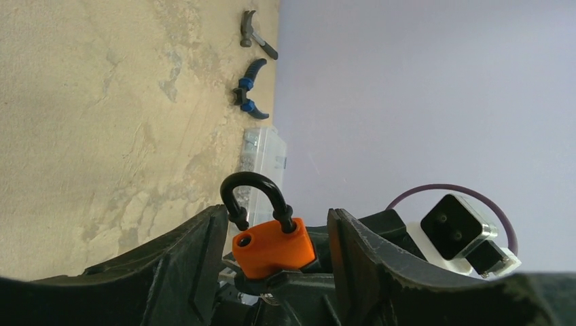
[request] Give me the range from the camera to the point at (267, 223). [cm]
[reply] 16.5
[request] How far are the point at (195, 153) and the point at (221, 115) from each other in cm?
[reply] 8.8
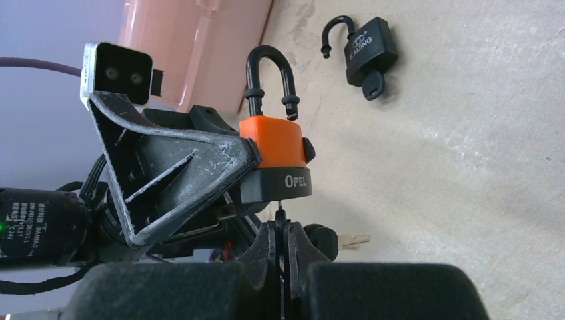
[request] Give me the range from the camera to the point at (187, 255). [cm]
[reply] 48.5
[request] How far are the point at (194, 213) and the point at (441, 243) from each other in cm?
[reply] 20.2
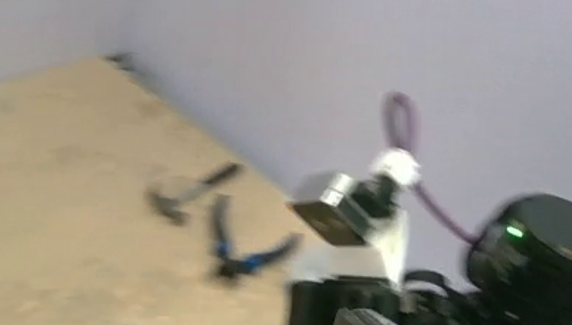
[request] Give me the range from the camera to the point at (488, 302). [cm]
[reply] 37.2
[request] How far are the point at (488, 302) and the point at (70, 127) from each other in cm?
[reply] 62.9
